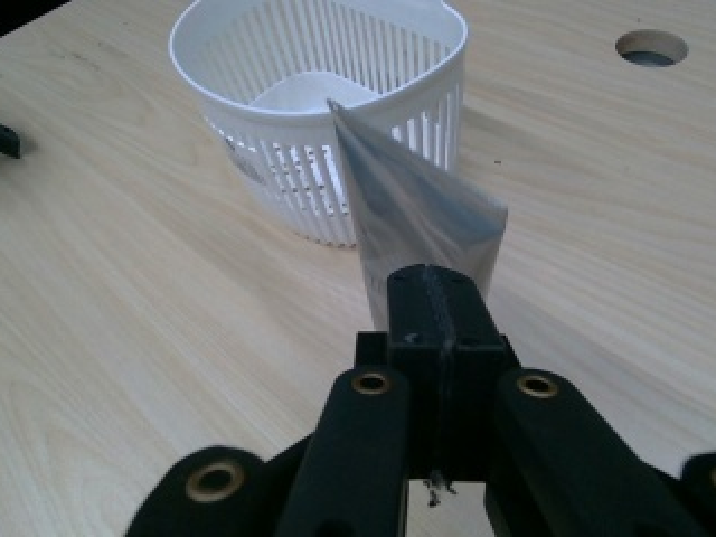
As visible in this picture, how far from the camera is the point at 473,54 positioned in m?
0.381

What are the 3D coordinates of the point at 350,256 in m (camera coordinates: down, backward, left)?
(-0.007, -0.285, 0.004)

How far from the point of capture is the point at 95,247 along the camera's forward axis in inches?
12.72

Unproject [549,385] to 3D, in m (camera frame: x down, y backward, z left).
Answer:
(0.018, -0.071, -0.029)

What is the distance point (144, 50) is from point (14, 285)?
10.27 inches

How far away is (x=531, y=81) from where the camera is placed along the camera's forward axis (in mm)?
351

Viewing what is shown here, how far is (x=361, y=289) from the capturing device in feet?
0.885

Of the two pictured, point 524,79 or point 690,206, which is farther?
point 524,79

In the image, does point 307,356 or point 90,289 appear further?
point 90,289

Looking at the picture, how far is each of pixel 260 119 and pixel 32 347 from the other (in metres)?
0.196

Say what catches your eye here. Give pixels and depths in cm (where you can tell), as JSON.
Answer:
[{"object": "white basket", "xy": [240, 57], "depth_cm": 31.2}, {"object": "grey tube", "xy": [412, 206]}]

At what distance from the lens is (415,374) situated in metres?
0.079

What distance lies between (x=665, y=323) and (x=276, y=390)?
194 mm

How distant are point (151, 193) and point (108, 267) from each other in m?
0.063

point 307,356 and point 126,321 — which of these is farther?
point 126,321

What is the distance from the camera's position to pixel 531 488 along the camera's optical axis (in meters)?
0.059

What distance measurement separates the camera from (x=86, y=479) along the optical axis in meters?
0.234

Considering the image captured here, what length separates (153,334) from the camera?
0.275 m
